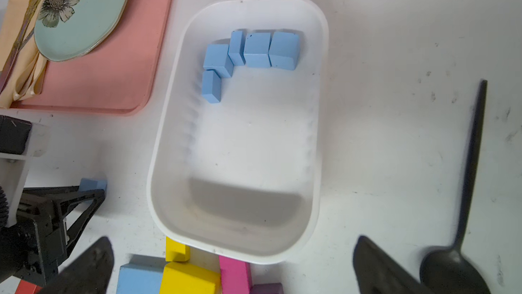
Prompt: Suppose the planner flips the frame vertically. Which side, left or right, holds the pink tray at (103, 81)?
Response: left

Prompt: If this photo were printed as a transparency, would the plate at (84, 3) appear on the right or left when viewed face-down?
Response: right

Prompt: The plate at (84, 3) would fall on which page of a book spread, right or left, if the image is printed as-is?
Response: left

